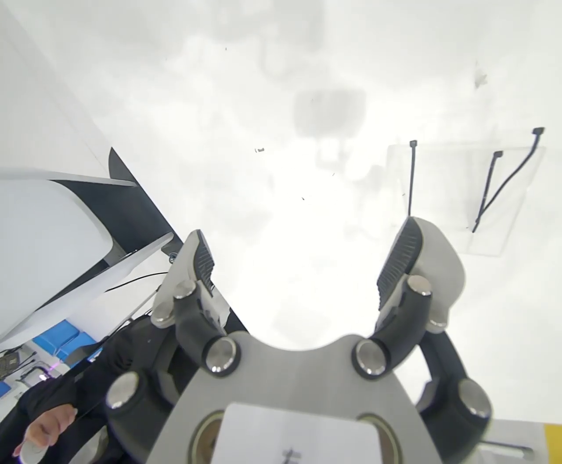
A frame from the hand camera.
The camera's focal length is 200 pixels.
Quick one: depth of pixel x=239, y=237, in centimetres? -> 29.2 cm
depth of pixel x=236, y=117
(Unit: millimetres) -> 220 mm
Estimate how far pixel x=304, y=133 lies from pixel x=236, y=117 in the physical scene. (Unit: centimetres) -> 8.0 cm
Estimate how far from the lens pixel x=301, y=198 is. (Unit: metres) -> 0.241 m
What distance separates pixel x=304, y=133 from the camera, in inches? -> 8.3 in
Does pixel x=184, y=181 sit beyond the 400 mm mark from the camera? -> no
